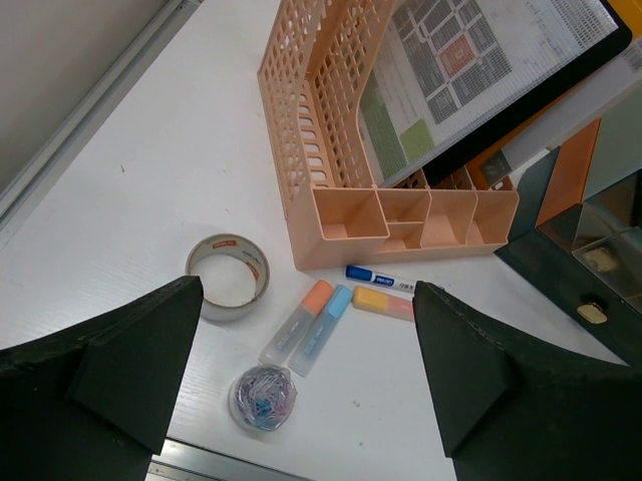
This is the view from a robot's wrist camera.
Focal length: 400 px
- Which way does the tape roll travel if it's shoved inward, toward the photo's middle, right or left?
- Right.
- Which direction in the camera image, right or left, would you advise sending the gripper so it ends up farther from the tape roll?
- Right.
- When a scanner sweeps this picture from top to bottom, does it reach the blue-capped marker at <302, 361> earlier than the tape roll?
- No.
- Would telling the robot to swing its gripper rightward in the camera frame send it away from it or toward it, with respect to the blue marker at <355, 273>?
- Toward it.
